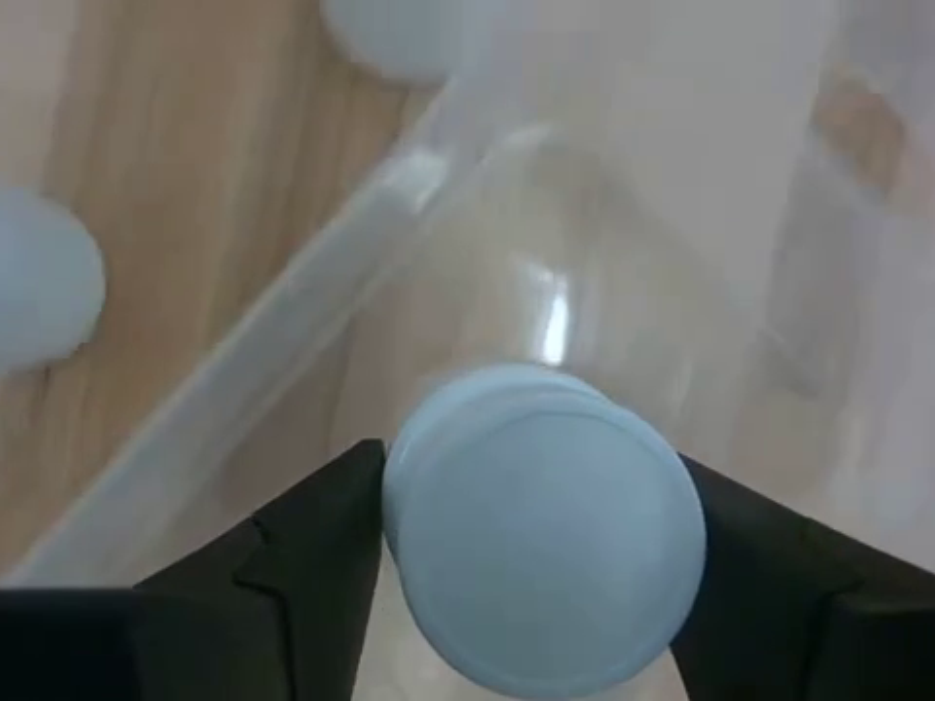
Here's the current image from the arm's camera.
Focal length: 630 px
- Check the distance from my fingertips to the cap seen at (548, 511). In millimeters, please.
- That's about 38 mm.
